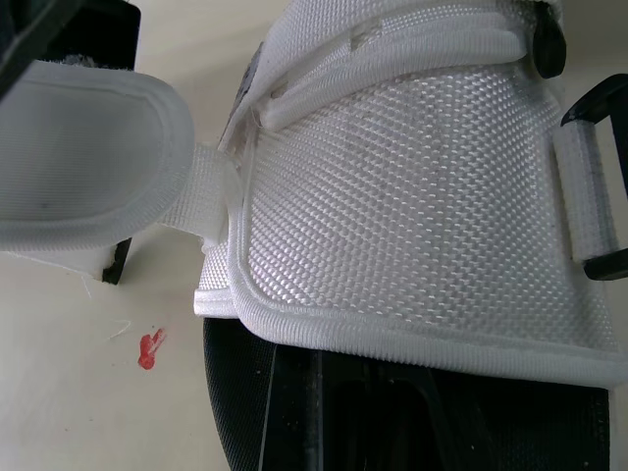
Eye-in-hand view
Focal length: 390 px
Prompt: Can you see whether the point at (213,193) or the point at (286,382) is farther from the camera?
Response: Comparing how far the point at (213,193) and the point at (286,382) are from the camera, the farther is the point at (213,193).

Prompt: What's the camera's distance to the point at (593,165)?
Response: Looking through the camera, the point at (593,165) is about 0.069m away.

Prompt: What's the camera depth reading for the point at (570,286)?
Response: The point at (570,286) appears at a camera distance of 0.067m.

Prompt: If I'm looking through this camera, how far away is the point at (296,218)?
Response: The point at (296,218) appears at a camera distance of 0.071m.

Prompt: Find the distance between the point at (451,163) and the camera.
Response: The point at (451,163) lies at roughly 0.065m from the camera.

